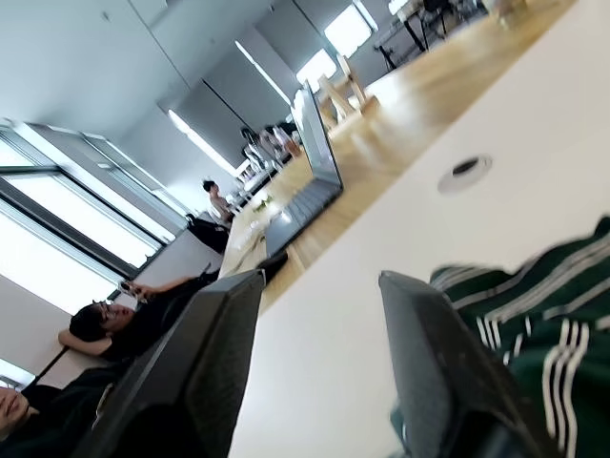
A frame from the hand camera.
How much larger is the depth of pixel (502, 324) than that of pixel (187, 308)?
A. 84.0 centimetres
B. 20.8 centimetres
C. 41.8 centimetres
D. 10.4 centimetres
D. 10.4 centimetres

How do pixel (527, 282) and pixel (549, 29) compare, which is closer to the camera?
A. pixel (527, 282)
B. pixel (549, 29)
A. pixel (527, 282)

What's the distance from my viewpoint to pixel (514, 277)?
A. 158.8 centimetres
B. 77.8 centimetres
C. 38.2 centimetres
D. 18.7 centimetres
D. 18.7 centimetres

